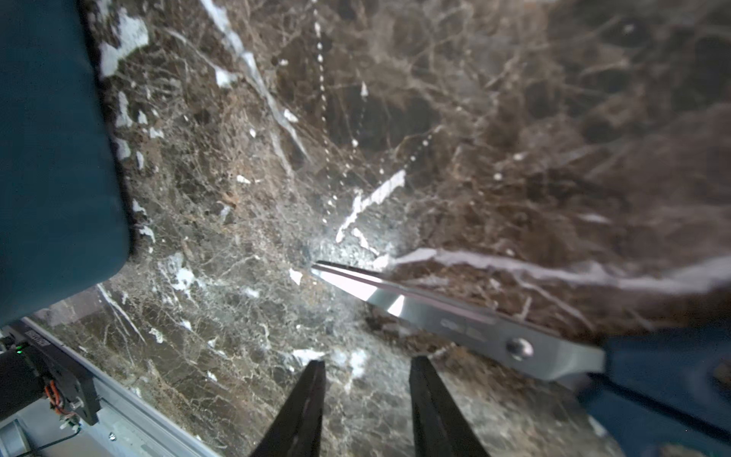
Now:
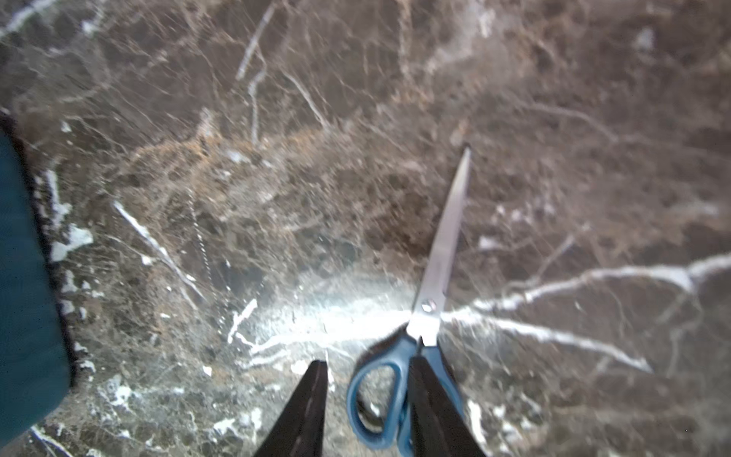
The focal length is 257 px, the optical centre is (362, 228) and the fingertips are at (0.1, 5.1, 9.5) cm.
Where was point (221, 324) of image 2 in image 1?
[327, 210]
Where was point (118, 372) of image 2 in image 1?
[180, 250]
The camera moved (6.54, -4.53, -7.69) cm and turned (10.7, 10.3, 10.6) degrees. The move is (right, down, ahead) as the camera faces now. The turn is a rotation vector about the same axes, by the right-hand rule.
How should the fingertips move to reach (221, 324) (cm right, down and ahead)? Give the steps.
Match in image 1: (327, 210)
Lens distortion: small
Corrected for the turn = (327, 210) rotated by (-10.7, -10.3, -10.6) degrees = (280, 270)
Shift in x = 280 - 221 = 59 px
Pixels from centre = 280 - 362 = -82 px
Depth = (focal length * move right - pixels from centre * move ahead) / shift = (257 * 6.54 - (-82) * (-7.69)) / 59 = (1680.78 - 630.58) / 59 = 1050.2 / 59 = 17.8 cm
Right of the camera ≈ -9.8 cm
Down from the camera ≈ 6.2 cm
Offset = (right, down, depth) - fingertips = (-9.8, 6.2, 17.8) - (0.1, 5.1, 9.5) = (-9.9, 1.1, 8.3) cm
Is that point where the fingertips would close? no
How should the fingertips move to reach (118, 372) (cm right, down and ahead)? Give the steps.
Match in image 1: (180, 250)
Lens distortion: small, but non-square pixels can throw off triangulation
Estimated depth ≈ 19.8 cm
Right of the camera ≈ -18.8 cm
Down from the camera ≈ 10.4 cm
Offset = (right, down, depth) - fingertips = (-18.8, 10.4, 19.8) - (0.1, 5.1, 9.5) = (-18.9, 5.3, 10.3) cm
Is that point where the fingertips would close? no
